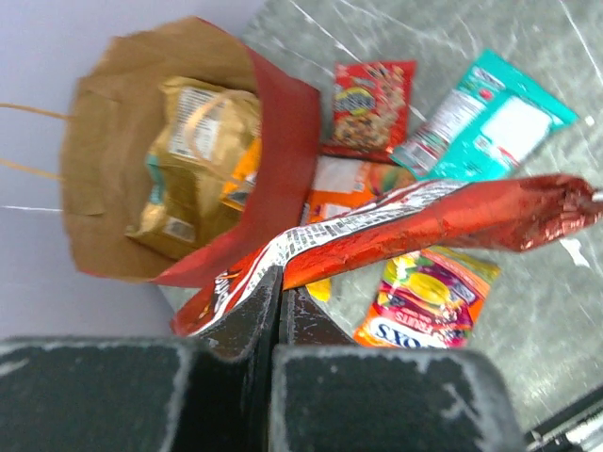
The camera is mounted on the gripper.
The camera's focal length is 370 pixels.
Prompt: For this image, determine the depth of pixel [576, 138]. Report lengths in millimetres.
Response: I'd say 426 mm.

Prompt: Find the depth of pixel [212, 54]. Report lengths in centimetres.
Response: 43.3 cm.

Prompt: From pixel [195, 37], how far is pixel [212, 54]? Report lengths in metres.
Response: Roughly 0.055 m.

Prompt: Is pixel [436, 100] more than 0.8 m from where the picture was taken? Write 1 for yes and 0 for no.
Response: 0

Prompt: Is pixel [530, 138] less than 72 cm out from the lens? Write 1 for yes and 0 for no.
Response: 1

